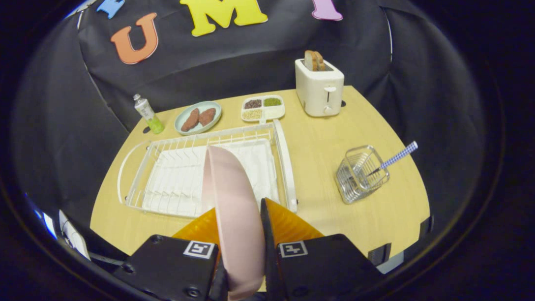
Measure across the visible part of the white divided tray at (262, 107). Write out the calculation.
True size ≈ 16.6 cm
Opposite edges: (240, 111), (284, 107)
Size in pixels = √((284 - 240)² + (111 - 107)²) = 44 px
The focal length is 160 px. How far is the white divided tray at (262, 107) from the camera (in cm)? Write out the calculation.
Distance from the camera = focal length · true size / size in pixels = 160 · 16.6 / 44 = 60.4 cm
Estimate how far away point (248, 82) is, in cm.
73.5
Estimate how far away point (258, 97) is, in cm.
65.2
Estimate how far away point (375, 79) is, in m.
0.656
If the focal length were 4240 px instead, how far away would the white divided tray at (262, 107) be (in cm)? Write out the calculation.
Distance from the camera = focal length · true size / size in pixels = 4240 · 16.6 / 44 = 1599.6 cm
